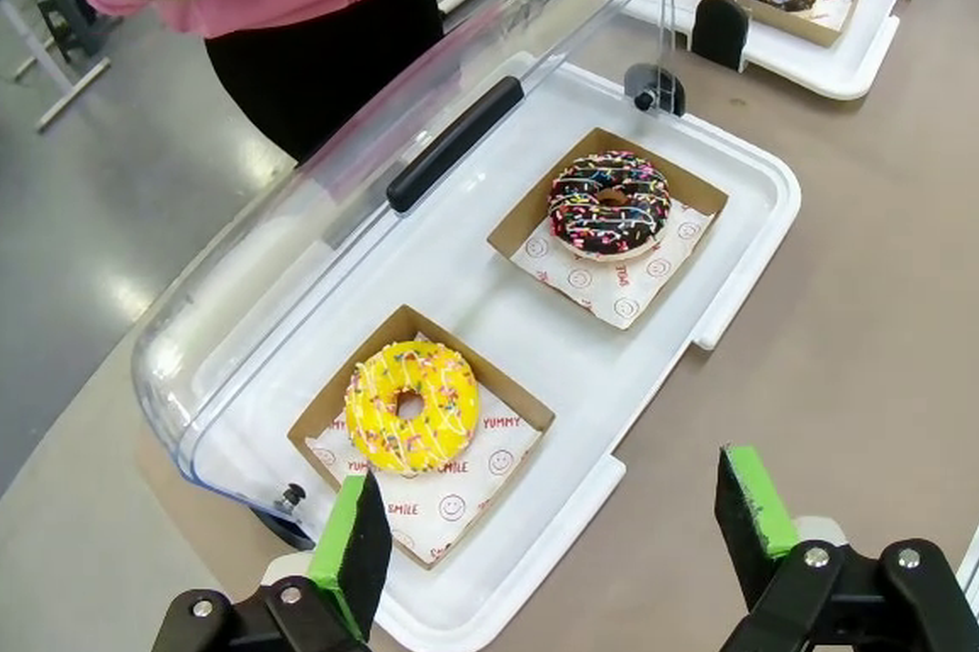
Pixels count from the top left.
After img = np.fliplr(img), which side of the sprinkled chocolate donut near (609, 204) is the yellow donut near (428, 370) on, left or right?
right
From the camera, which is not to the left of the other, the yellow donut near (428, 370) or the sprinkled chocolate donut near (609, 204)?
the sprinkled chocolate donut
